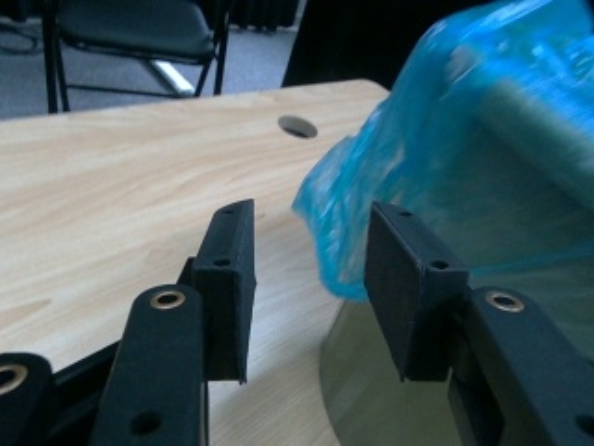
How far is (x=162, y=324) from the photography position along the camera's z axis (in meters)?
0.06

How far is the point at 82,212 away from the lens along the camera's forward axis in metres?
0.29

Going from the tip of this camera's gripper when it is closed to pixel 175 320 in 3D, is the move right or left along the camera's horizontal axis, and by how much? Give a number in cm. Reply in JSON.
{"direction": "left", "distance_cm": 2.3}

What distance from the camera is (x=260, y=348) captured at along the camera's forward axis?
0.26m

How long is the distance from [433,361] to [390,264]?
21mm

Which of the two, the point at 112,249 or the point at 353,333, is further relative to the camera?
the point at 112,249

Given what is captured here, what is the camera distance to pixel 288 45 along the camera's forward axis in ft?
8.13

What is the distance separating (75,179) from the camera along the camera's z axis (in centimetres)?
31.2

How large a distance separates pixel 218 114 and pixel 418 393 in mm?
368

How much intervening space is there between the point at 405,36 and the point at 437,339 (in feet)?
4.71

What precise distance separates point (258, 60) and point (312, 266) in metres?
2.07

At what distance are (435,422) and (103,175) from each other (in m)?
0.29

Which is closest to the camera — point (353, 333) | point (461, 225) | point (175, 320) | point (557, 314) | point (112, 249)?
point (175, 320)

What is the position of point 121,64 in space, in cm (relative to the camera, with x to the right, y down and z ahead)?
(-75.6, -68.3, 168.8)

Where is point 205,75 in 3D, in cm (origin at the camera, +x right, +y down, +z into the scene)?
(-29.0, -46.4, 125.1)

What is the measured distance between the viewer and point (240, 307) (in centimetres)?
7.7

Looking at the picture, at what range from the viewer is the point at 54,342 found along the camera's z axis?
0.22 m

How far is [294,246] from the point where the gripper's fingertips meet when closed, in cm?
22.0

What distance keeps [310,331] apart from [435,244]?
208 mm

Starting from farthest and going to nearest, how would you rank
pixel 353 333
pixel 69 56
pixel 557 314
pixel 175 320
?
pixel 69 56 → pixel 353 333 → pixel 557 314 → pixel 175 320

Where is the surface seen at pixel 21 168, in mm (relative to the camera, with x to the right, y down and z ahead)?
(-217, -43, 303)

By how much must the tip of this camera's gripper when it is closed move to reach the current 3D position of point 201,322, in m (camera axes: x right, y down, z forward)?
(-0.019, 0.009, -0.049)

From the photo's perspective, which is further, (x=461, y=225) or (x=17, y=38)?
(x=17, y=38)

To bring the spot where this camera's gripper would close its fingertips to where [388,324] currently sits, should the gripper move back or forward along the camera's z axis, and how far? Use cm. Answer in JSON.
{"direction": "back", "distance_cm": 2.4}

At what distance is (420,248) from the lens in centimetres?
8.2

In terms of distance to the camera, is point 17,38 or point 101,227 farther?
point 17,38

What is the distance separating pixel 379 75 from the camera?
1418mm
